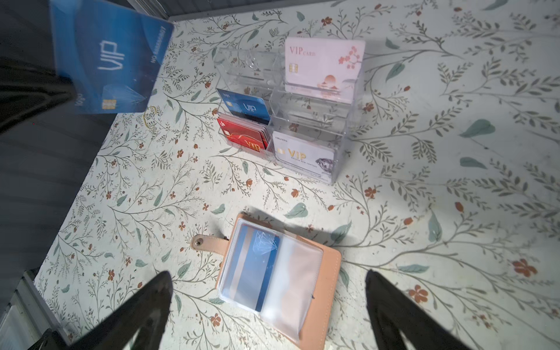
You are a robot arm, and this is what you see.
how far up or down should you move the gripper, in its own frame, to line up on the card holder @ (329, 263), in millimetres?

The gripper should go 98 mm down.

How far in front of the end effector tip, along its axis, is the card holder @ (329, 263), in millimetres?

The card holder @ (329, 263) is 89 mm ahead.

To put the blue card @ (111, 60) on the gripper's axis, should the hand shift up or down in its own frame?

The gripper should go up.

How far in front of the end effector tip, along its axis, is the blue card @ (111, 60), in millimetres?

The blue card @ (111, 60) is 77 mm ahead.

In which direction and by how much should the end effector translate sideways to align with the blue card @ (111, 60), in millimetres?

96 mm to the left, approximately.

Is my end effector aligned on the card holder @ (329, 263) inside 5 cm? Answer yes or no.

No

